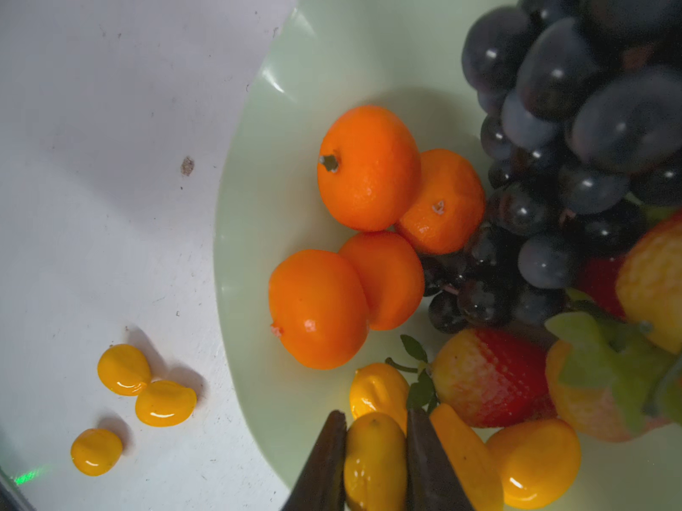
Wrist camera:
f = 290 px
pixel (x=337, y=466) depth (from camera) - 0.069 m.
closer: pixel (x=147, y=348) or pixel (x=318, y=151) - Pixel (x=318, y=151).
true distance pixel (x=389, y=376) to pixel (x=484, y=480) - 0.044 m.
